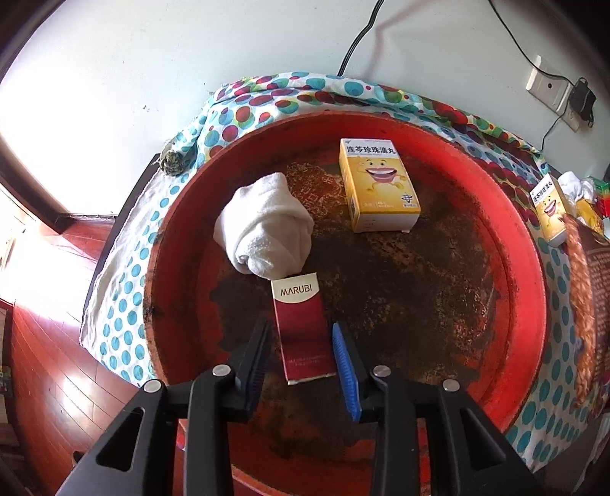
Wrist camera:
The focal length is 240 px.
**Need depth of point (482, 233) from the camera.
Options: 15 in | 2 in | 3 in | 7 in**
7 in

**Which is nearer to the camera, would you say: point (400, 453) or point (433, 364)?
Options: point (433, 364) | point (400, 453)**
point (400, 453)

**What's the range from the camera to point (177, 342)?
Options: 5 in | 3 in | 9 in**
5 in

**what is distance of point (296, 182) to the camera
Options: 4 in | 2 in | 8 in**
8 in

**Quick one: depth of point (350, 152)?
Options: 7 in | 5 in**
7 in

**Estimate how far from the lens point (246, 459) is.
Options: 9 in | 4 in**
4 in

